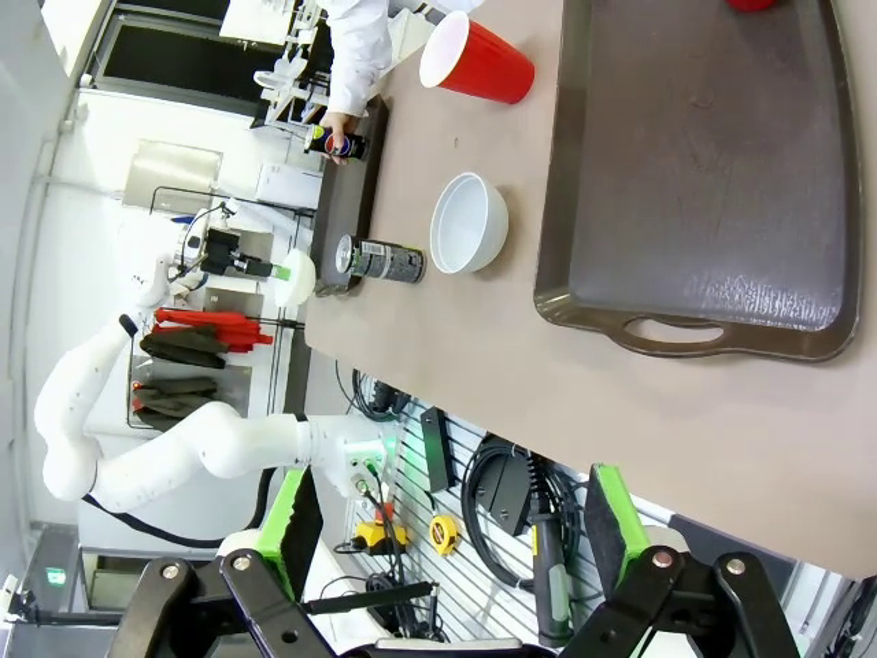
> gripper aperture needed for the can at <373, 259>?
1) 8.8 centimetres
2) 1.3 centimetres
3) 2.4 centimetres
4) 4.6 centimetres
4)
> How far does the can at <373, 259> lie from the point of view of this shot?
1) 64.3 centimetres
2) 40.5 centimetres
1)
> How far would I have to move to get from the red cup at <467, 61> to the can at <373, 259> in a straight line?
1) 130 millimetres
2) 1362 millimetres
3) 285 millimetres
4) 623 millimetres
3)
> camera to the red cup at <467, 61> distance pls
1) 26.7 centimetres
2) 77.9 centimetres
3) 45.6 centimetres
3)
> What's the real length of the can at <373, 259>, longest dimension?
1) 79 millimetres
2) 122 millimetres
2)
